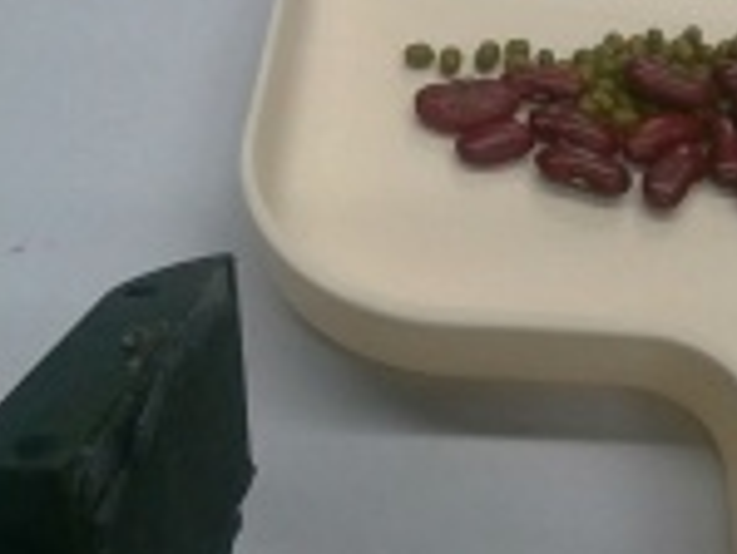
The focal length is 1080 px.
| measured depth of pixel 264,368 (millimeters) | 166 |
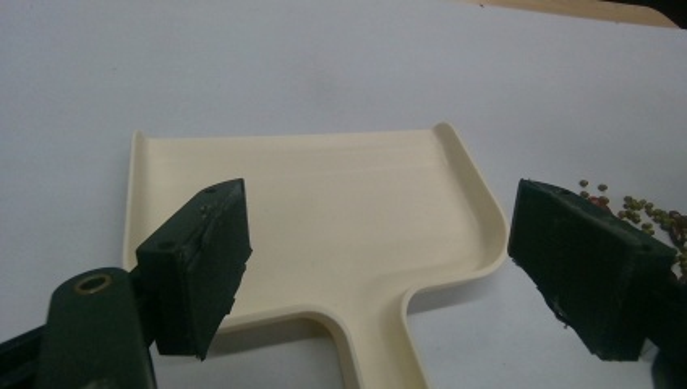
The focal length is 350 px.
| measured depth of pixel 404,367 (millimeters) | 144 |
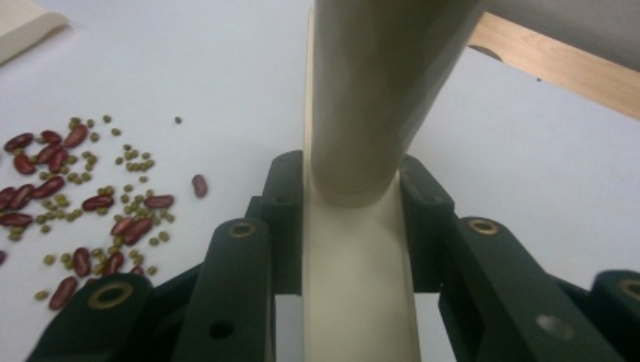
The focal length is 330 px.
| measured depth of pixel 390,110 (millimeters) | 63 |
